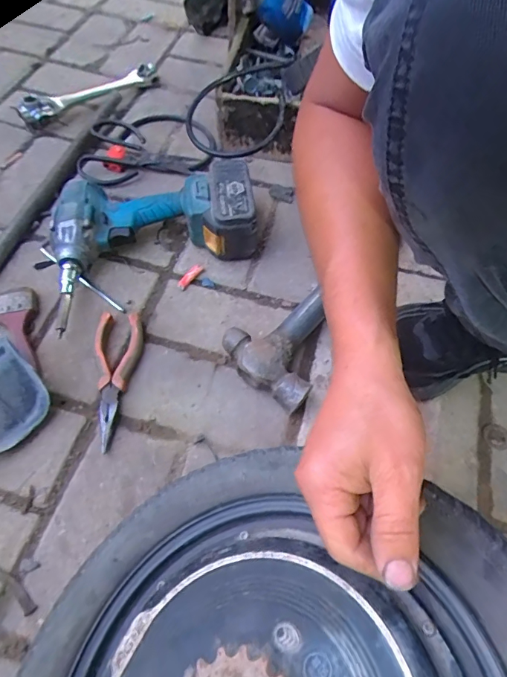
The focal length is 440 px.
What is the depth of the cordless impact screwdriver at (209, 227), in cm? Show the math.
Edges: (51, 253), (258, 228)
Actual span across the view ≈ 25.6 cm
Span in pixels = √((258 - 51)² + (253 - 228)²) = 209 px
Depth = focal length · actual span / span in pixels = 440 · 25.6 / 209 = 53.9 cm
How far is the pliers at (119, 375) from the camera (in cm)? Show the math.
Edges: (106, 312), (106, 453)
Actual span across the view ≈ 15.2 cm
Span in pixels = 453 - 312 = 141 px
Depth = focal length · actual span / span in pixels = 440 · 15.2 / 141 = 47.4 cm
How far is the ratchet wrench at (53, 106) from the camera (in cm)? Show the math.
Edges: (19, 116), (153, 64)
Actual span across the view ≈ 23.9 cm
Span in pixels = √((153 - 19)² + (116 - 64)²) = 144 px
Depth = focal length · actual span / span in pixels = 440 · 23.9 / 144 = 73.0 cm
